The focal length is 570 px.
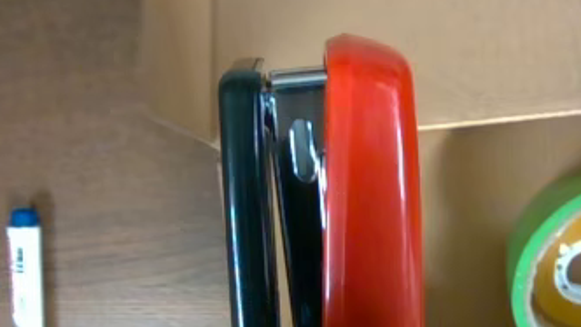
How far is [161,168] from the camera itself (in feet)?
1.000

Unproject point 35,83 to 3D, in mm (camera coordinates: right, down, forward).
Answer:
(-136, -43, 322)

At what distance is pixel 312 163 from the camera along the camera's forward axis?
0.080 m

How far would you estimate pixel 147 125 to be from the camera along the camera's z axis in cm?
30.5

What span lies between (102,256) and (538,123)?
237mm

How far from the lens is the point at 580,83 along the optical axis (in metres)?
0.150

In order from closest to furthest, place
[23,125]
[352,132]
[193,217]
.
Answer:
[352,132] < [193,217] < [23,125]

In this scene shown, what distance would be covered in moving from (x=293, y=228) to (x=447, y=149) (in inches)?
7.64

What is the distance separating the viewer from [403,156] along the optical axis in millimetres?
76

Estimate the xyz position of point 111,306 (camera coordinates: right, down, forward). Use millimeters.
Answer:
(-101, 81, 323)

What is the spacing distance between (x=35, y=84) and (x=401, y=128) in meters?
0.291

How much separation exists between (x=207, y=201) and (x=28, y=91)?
0.118 meters

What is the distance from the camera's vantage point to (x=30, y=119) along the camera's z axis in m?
0.326

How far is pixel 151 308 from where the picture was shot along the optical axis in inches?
12.42

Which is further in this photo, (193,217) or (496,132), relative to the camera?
(193,217)

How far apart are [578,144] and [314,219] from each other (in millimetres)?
205

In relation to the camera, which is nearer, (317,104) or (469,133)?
(317,104)

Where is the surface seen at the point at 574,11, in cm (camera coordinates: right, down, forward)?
(7.9, -4.2, 15.5)

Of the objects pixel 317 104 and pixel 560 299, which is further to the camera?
pixel 560 299

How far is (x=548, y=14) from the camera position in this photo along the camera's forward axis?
0.157m

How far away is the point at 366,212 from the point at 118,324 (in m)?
0.283

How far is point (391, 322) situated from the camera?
0.075 meters

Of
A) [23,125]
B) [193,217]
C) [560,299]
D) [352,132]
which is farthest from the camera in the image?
[23,125]
